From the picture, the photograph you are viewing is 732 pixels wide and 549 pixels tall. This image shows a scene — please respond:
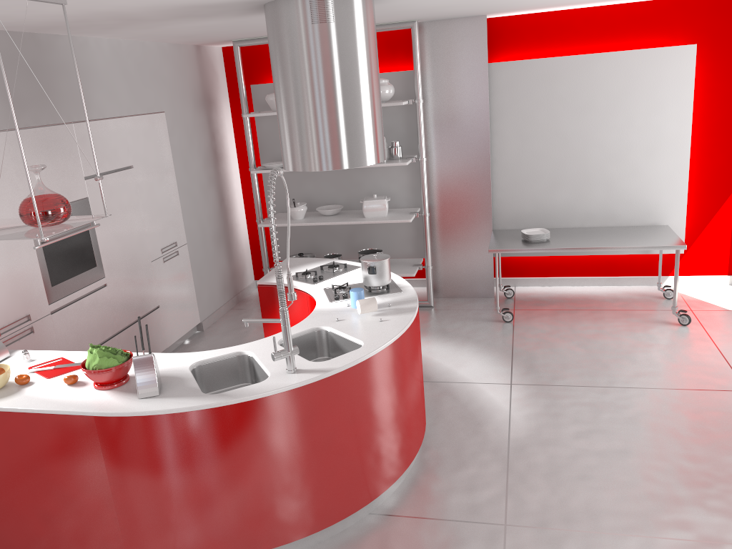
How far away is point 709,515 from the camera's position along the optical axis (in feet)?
9.99

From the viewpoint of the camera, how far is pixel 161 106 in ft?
17.7

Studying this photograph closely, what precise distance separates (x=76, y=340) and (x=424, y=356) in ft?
8.43

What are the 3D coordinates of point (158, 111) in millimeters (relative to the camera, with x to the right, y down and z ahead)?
(-1754, -1374, 5356)

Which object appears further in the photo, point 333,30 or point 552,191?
point 552,191

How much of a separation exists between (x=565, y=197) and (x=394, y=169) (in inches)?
63.7

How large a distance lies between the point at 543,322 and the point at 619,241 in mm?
926

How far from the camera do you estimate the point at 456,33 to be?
5591mm

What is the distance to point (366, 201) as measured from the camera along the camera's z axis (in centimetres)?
586

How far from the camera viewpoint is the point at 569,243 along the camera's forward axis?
17.6 ft

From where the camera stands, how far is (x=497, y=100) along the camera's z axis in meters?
5.74

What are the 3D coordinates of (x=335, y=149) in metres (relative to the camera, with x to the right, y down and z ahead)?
(-0.18, -0.72, 3.66)

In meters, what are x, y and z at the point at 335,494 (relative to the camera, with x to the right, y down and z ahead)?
(-0.15, 1.05, 3.04)

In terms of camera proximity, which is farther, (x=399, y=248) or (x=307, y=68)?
(x=399, y=248)

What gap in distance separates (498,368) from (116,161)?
3273mm

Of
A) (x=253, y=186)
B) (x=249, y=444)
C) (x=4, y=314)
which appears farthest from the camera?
(x=253, y=186)

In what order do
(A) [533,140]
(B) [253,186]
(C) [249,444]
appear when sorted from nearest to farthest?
(C) [249,444]
(A) [533,140]
(B) [253,186]

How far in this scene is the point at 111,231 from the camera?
4727 mm

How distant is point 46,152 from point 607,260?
4.97 metres

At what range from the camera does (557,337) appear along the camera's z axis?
519 centimetres

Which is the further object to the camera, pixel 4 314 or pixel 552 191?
pixel 552 191

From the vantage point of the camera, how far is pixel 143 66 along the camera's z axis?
5152mm

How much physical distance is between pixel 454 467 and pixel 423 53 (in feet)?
12.3
